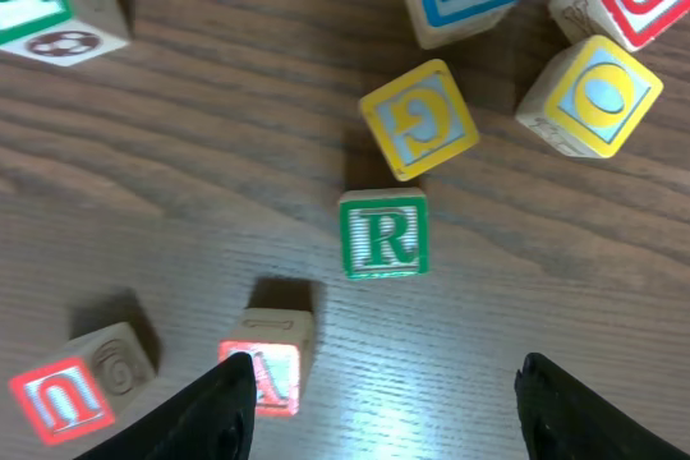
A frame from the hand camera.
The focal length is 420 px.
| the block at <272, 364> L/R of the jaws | left |
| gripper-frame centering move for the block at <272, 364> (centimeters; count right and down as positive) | -4.0, 3.8 |
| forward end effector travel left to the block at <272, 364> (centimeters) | 4.3 |
